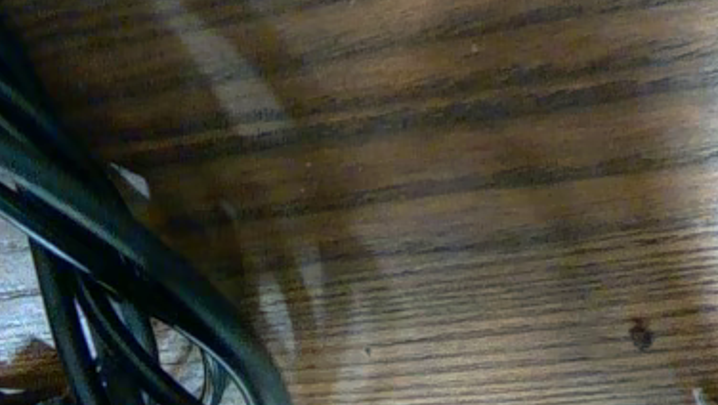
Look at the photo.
Seen from the camera, the surface at (466, 329) lies at a depth of 9.5 centimeters.
Along the camera's viewing axis, the surface at (331, 400) is 10.7 centimeters out.
Measured from the camera, the surface at (527, 20) is 7.3 centimeters away.
From the lens, the surface at (625, 85) is about 7.4 centimeters away.
The distance between the camera and the surface at (709, 56) comes out to 7.0 centimeters.
Taking depth into account, the surface at (331, 400) and the surface at (485, 52) are 6.4 centimeters apart.
The distance between the camera and the surface at (485, 52) comes out to 7.6 centimeters.
